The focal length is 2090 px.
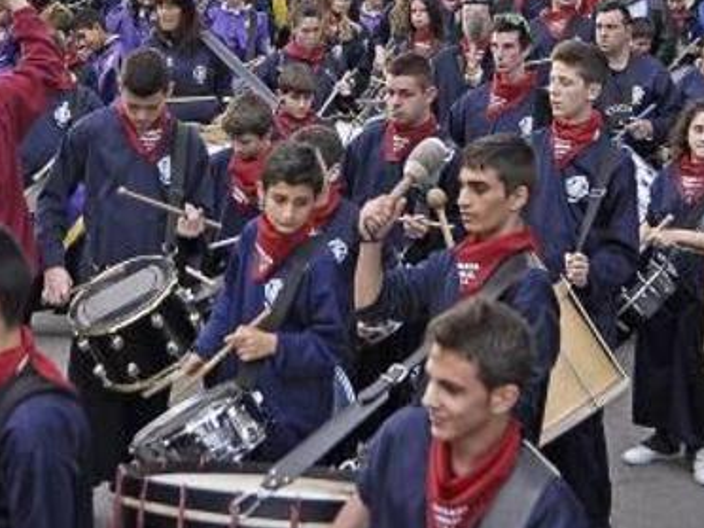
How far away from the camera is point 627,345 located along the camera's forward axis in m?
11.6

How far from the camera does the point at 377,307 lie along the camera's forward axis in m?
6.76

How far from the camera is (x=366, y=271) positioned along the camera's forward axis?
669cm

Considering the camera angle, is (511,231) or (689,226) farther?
(689,226)

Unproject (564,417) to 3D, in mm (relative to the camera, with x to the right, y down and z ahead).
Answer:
(687, 495, 6780)

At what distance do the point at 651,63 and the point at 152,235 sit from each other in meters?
5.13

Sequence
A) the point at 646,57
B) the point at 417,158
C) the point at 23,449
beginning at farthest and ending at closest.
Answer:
the point at 646,57 → the point at 417,158 → the point at 23,449

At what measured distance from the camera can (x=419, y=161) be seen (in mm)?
7667

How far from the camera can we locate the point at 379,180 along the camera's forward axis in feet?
30.2

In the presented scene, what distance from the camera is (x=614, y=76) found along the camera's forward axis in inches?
500

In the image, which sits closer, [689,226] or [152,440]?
[152,440]

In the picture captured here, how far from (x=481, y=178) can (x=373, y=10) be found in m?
11.2

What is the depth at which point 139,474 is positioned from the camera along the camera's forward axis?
5.30m

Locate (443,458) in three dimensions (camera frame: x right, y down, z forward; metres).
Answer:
(0.20, 0.42, 4.53)

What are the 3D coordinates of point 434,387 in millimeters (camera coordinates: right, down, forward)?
(177, 265, 4502)

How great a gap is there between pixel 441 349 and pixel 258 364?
2.12 m

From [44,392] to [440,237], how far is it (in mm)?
4889

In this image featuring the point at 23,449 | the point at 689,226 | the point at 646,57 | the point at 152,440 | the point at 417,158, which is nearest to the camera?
the point at 23,449

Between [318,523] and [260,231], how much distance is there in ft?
6.02

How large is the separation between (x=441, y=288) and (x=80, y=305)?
1658mm

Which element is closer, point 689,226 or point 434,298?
point 434,298

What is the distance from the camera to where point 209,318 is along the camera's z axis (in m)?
7.22

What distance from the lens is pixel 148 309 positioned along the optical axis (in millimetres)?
7285
